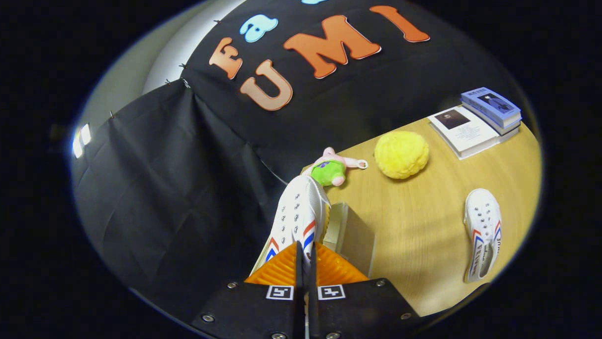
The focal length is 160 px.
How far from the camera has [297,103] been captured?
796 millimetres

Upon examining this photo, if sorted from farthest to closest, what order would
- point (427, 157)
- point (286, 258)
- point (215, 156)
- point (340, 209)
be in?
point (215, 156)
point (427, 157)
point (340, 209)
point (286, 258)

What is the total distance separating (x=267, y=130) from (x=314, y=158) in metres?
0.356

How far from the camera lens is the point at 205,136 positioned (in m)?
0.962

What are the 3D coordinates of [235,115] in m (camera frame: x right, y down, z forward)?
(-0.446, -0.428, 0.990)

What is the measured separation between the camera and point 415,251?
232 millimetres

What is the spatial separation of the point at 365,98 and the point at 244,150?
846 mm

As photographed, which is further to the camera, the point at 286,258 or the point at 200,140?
the point at 200,140

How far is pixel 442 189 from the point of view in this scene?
0.285m

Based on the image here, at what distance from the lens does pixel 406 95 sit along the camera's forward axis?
1.748ft

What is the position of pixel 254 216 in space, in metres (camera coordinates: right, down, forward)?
(-0.303, 0.344, 0.990)

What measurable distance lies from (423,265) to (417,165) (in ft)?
0.923

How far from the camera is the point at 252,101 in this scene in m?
0.878

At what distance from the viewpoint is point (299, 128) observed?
0.902 metres

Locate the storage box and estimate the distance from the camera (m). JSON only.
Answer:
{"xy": [351, 233], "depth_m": 0.225}

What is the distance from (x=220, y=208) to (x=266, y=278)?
932 mm

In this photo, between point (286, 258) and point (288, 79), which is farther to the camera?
point (288, 79)

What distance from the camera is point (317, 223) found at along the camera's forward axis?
142mm
